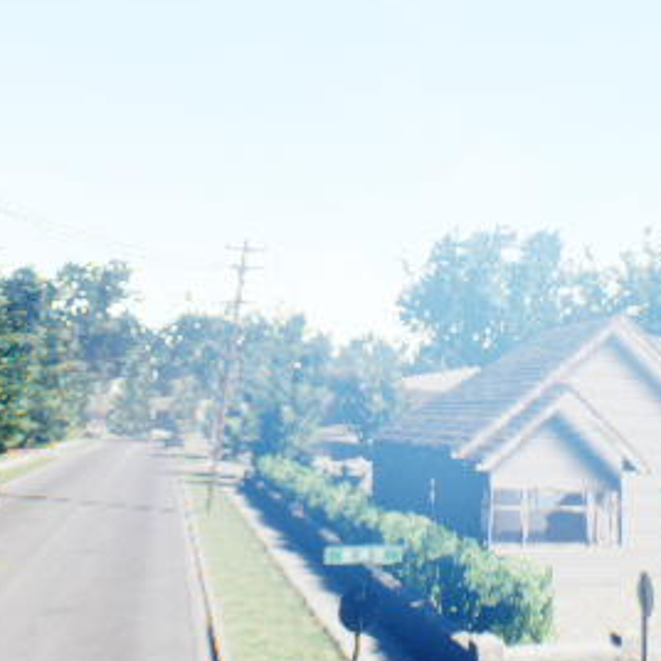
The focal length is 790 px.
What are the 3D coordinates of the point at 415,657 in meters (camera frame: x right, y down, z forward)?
(1.74, 5.71, 15.47)

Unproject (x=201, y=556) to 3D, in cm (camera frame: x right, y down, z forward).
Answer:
(-336, 630, 2615)

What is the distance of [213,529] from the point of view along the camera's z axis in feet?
106

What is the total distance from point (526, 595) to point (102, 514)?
26260 millimetres

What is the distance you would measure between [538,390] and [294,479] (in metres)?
15.1

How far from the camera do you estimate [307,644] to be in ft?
53.7

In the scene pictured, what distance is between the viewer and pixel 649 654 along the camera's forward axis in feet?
51.8

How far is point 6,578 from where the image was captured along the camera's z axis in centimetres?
2318

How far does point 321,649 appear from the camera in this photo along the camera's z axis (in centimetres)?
1601

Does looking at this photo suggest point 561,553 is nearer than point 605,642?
No

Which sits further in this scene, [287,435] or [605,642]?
[287,435]

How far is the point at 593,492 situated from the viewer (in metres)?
22.9

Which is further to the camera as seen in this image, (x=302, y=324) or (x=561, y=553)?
(x=302, y=324)

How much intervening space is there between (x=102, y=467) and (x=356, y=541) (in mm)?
42952

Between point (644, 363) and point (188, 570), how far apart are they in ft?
48.1

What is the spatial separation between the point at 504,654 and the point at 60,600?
11.4 metres

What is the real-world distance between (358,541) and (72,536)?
1139 centimetres

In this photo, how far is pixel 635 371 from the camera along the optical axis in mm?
24696

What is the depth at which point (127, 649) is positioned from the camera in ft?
54.5

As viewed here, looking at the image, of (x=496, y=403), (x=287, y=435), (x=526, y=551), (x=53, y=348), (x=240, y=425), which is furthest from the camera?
(x=53, y=348)

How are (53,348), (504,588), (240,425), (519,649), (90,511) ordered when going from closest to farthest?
(519,649), (504,588), (90,511), (240,425), (53,348)

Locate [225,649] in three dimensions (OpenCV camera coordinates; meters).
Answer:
(-1.57, 5.48, 16.09)

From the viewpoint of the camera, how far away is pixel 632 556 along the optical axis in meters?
24.1
